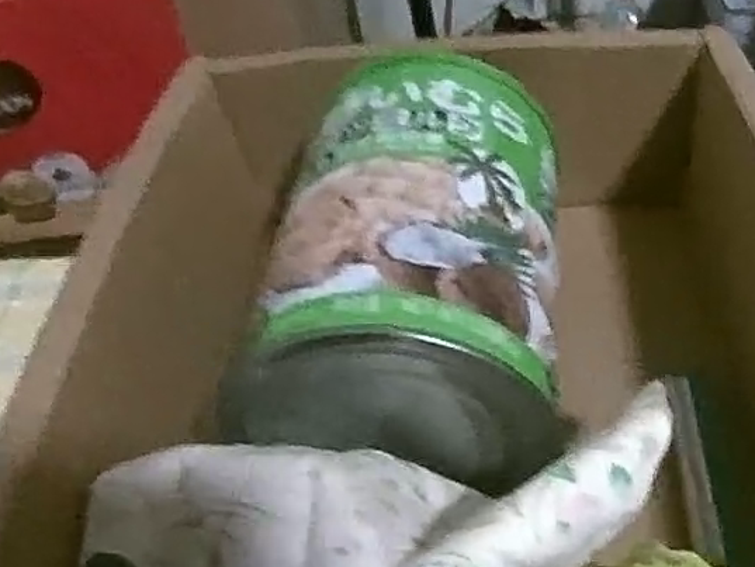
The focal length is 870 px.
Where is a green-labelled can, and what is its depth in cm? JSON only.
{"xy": [414, 259], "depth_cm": 22.1}
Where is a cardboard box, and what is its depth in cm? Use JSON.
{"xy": [703, 253], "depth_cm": 33.6}
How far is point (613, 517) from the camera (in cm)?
18.8
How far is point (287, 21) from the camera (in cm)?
62.2
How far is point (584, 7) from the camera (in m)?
0.959
